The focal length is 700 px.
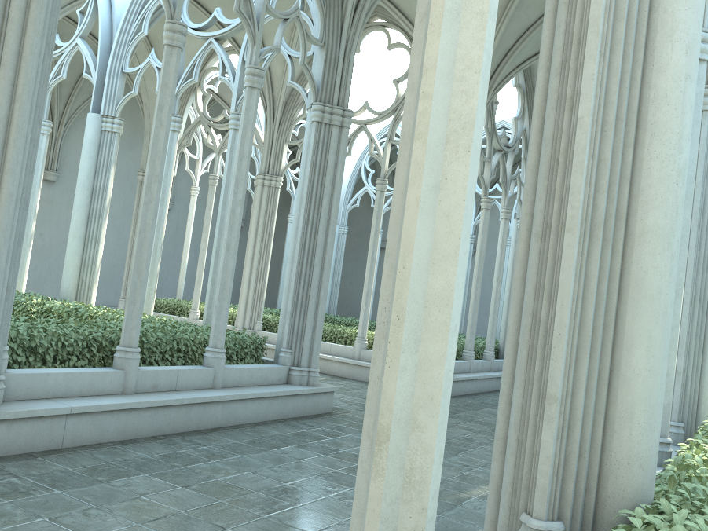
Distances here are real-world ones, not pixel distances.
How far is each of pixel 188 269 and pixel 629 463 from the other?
76.7ft

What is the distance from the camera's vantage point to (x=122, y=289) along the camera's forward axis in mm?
17332

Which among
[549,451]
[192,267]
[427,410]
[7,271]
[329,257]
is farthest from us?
[192,267]

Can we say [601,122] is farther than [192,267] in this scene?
No

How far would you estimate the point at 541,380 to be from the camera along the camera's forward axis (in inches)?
112

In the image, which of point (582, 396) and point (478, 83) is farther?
point (582, 396)

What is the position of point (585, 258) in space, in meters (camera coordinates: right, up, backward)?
(0.92, 0.03, -2.79)

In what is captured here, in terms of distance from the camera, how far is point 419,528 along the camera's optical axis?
5.06 ft

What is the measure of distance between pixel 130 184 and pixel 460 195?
22.3 metres

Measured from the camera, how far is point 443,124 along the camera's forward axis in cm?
158

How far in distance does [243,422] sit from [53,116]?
599 inches

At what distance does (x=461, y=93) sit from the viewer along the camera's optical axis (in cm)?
159

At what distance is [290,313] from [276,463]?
118 inches

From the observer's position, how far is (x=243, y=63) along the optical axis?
10295 mm

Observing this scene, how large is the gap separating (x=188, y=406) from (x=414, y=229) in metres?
5.98

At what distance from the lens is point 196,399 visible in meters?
7.07

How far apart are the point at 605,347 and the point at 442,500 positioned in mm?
3386

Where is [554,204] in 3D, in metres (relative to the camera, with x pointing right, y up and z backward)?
(0.83, 0.25, -2.90)

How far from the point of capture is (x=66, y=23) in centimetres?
1792

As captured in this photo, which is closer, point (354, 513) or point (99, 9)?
point (354, 513)

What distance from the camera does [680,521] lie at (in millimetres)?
2464

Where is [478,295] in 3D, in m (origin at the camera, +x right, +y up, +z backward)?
(2.62, -0.63, -14.72)

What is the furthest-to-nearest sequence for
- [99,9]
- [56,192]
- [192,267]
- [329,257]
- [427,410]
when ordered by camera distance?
[192,267], [56,192], [99,9], [329,257], [427,410]
